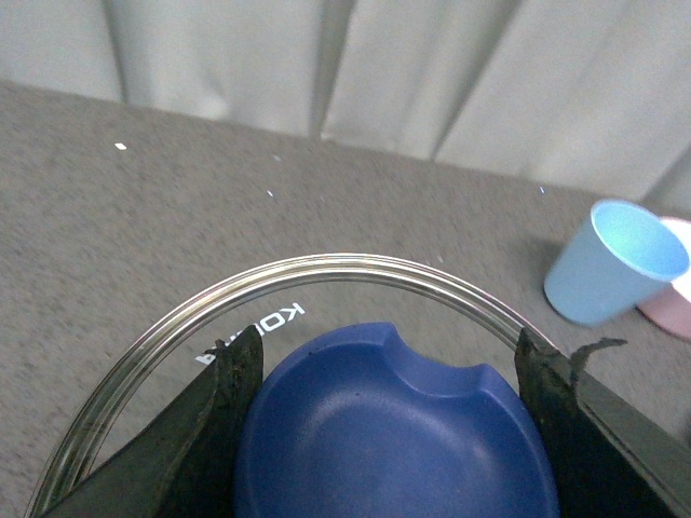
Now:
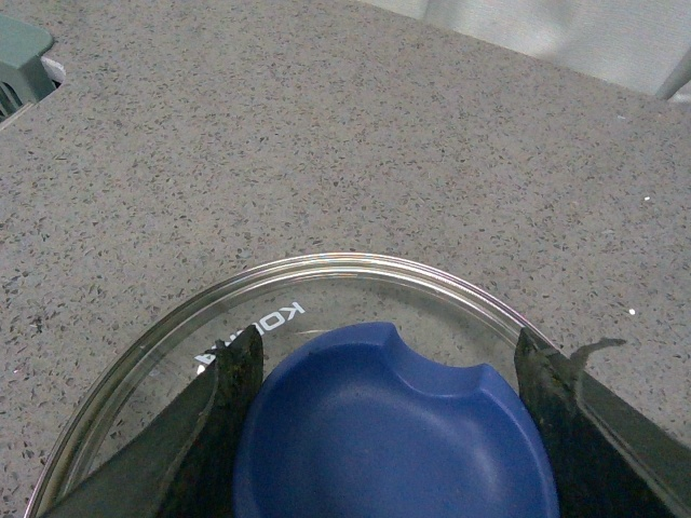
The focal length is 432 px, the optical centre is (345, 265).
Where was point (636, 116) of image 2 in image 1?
[283, 156]
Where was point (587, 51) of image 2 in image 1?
[245, 113]
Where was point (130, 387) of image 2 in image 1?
moved
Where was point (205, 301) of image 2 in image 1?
moved
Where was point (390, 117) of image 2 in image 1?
[72, 189]
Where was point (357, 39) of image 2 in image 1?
[53, 124]
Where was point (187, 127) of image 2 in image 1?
out of view
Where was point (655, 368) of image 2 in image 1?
hidden
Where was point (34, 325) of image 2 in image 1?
out of view
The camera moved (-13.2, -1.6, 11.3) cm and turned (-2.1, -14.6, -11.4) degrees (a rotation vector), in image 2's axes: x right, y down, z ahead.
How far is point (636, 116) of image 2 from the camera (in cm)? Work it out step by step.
Same point in image 1: (283, 156)
Lens distortion: small
With the camera's turn undone = (283, 156) rotated by (2.1, 14.6, 11.4) degrees = (418, 139)
Shift in x = 418 - 636 = -218 px
Pixels from centre = 418 - 345 = 73 px
Depth = (focal length * move right - pixels from centre * move ahead) / shift = (432 * (-13.2) - 73 * 11.3) / (-218) = (-5702.4 - 824.9) / (-218) = -6527.3 / (-218) = 29.9 cm
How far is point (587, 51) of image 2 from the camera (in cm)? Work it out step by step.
Same point in image 1: (245, 113)
Lens distortion: small
With the camera's turn undone = (245, 113) rotated by (2.1, 14.6, 11.4) degrees = (389, 92)
Shift in x = 389 - 587 = -198 px
Pixels from centre = 389 - 345 = 44 px
Depth = (focal length * move right - pixels from centre * move ahead) / shift = (432 * (-13.2) - 44 * 11.3) / (-198) = (-5702.4 - 497.2) / (-198) = -6199.6 / (-198) = 31.3 cm
